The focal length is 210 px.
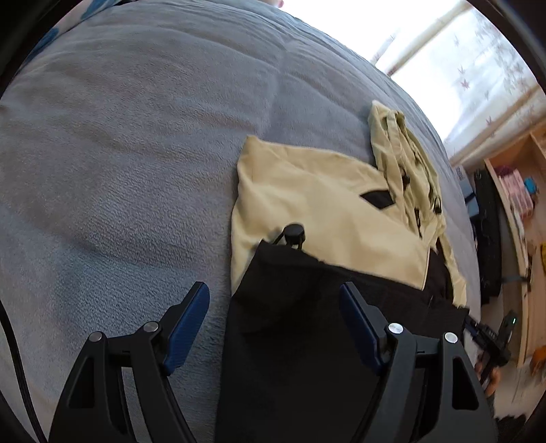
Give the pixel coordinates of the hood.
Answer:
[402,143]

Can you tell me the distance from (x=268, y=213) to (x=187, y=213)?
61mm

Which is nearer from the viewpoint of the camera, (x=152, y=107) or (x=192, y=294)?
(x=192, y=294)

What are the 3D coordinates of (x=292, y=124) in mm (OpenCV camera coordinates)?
(24, -126, 226)

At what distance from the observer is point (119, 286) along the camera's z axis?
0.104 metres

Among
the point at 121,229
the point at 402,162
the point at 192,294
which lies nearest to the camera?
the point at 192,294

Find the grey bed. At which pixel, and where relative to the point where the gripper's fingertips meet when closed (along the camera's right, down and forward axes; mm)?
(119, 153), offset (-122, -97, -3)

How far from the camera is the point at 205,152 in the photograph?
0.164 meters

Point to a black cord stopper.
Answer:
(294, 233)

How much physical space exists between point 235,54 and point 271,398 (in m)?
0.403

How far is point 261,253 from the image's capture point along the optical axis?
0.447 feet

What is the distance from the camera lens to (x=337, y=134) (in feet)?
0.854

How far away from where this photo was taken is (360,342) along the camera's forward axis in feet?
0.249

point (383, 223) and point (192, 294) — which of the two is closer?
point (192, 294)

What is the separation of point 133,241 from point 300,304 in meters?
0.120

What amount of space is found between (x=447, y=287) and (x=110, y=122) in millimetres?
526

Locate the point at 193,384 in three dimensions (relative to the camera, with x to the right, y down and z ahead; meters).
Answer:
(-0.052, 0.102, 0.104)

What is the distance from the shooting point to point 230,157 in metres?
0.174

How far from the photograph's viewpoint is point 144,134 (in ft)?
0.467

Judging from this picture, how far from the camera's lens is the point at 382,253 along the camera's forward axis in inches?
7.92
